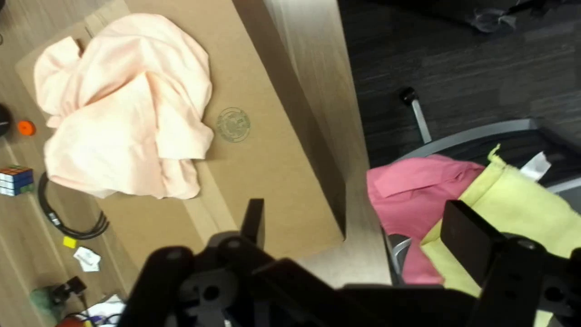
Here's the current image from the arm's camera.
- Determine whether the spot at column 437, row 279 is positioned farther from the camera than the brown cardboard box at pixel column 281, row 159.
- no
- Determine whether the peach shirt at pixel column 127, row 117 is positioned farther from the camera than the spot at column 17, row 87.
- no
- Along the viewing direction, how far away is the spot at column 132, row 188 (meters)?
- 0.462 meters
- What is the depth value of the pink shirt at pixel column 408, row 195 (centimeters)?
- 42.5 centimeters
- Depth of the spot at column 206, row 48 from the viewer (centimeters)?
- 45.6 centimeters
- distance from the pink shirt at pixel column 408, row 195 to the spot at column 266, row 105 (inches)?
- 8.9 inches
